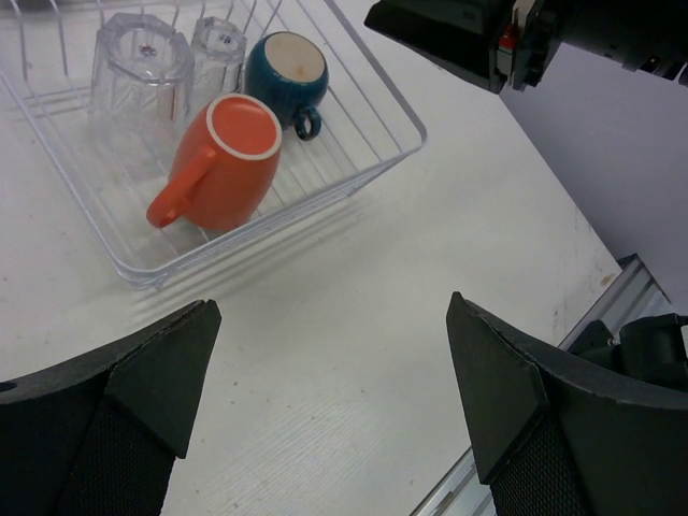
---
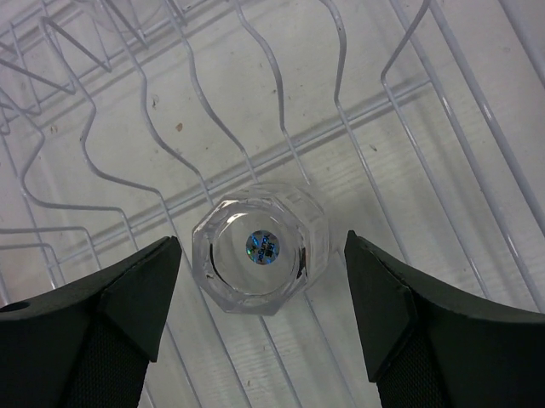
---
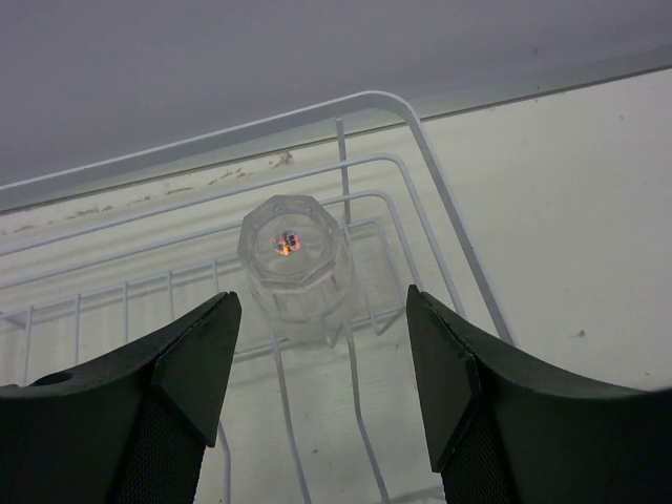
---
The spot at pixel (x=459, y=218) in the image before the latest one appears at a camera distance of 190 millimetres.
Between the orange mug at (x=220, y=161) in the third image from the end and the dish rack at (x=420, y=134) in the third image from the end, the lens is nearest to the orange mug.
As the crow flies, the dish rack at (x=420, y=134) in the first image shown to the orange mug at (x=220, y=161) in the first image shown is 362 millimetres.
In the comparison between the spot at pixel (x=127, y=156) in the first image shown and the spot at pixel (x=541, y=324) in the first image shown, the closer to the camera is the spot at pixel (x=127, y=156) in the first image shown.
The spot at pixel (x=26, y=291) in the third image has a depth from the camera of 291 millimetres.
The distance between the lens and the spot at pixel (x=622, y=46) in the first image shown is 174 millimetres.
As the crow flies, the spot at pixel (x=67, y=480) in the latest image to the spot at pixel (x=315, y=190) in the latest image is 261 millimetres.
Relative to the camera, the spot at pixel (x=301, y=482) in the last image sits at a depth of 229 millimetres.
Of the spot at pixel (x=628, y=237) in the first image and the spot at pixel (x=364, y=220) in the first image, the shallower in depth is the spot at pixel (x=364, y=220) in the first image.
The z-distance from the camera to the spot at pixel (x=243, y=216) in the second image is 123 millimetres.
